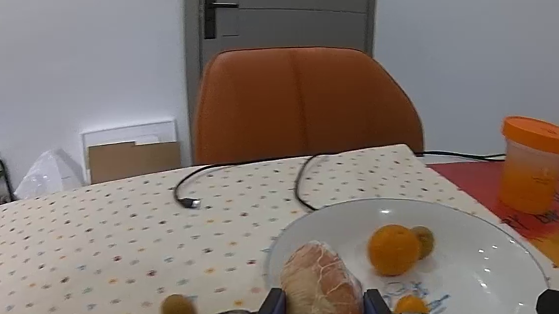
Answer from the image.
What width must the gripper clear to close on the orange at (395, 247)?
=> 4 centimetres
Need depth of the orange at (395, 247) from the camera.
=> 28 centimetres
